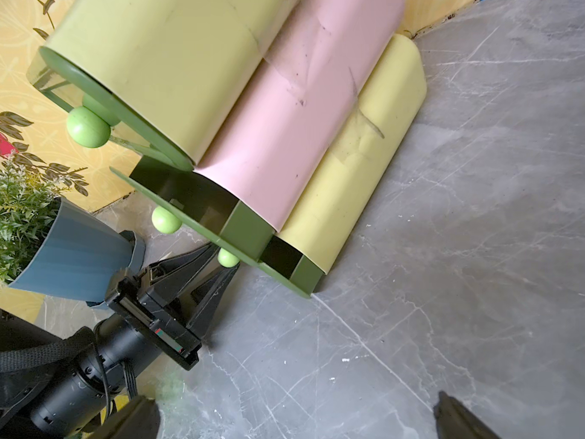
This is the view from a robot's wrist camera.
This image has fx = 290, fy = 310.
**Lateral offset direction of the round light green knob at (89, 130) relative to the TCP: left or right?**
left

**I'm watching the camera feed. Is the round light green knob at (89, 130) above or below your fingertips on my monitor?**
above

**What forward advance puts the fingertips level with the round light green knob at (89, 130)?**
11.8 centimetres

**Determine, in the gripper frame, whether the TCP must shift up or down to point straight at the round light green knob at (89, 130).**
up

